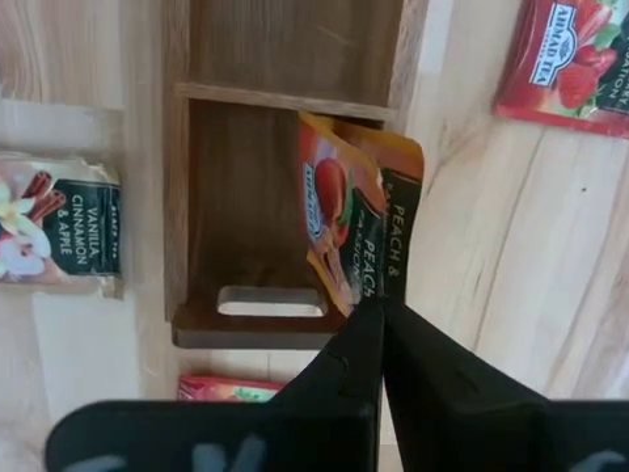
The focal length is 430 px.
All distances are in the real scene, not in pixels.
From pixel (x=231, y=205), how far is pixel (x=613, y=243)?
approx. 0.209 metres

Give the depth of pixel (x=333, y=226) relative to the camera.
approx. 0.140 metres

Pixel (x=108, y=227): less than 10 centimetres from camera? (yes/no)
no

